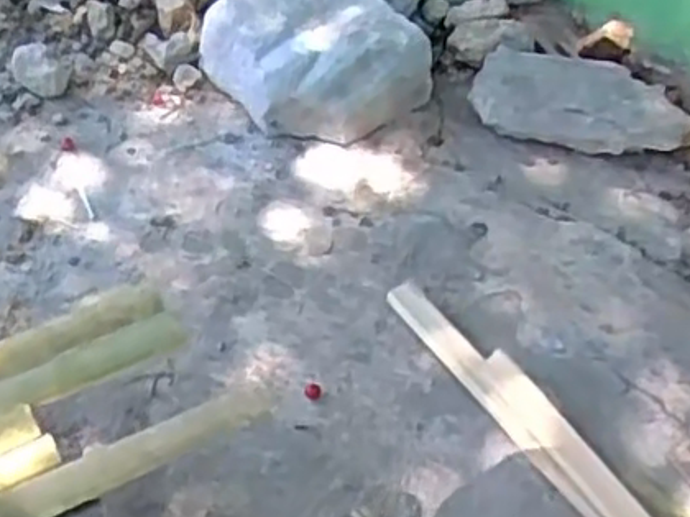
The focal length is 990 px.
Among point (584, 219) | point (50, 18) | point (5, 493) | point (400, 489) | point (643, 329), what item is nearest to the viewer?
point (5, 493)

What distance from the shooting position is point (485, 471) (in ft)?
2.715

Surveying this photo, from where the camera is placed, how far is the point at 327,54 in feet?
3.614

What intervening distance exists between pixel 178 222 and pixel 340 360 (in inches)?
10.19

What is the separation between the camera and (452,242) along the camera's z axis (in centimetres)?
102.5

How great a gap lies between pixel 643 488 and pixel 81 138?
713mm

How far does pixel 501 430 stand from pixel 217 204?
40.4 cm

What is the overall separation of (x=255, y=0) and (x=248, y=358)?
480mm

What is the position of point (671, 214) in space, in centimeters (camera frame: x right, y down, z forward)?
(35.3, -5.1, 109.1)

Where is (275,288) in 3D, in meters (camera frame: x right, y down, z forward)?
(-0.069, 0.027, 0.975)

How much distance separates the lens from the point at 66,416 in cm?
83.6

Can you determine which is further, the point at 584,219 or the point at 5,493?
the point at 584,219

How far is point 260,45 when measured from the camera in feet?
3.628

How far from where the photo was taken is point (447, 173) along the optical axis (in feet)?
3.642

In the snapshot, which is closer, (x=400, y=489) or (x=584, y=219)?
(x=400, y=489)

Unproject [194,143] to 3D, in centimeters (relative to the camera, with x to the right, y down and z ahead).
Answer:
(-17.7, -13.6, 114.6)

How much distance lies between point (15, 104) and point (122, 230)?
0.267 m

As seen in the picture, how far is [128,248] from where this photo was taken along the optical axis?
1.014 m

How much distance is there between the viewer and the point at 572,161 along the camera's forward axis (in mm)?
1140

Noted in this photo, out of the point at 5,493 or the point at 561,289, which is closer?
the point at 5,493

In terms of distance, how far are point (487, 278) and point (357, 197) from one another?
17.8 centimetres

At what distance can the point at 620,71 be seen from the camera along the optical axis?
119.7cm

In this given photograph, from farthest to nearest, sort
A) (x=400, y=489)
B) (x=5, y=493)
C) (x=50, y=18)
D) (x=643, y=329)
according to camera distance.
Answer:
1. (x=50, y=18)
2. (x=643, y=329)
3. (x=400, y=489)
4. (x=5, y=493)
